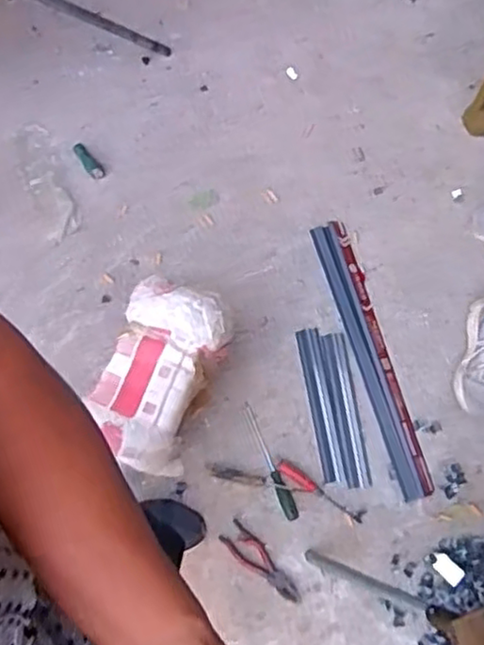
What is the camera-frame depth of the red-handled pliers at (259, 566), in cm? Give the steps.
Edges: (222, 534), (297, 602)
Actual size parallel to the image plane ≈ 20.6 cm
Apparent size = √((297 − 222)² + (602 − 534)²) = 101 px
Focal length ≈ 680 px
Depth = focal length × actual size ÷ apparent size = 680 × 20.6 ÷ 101 = 138.7 cm
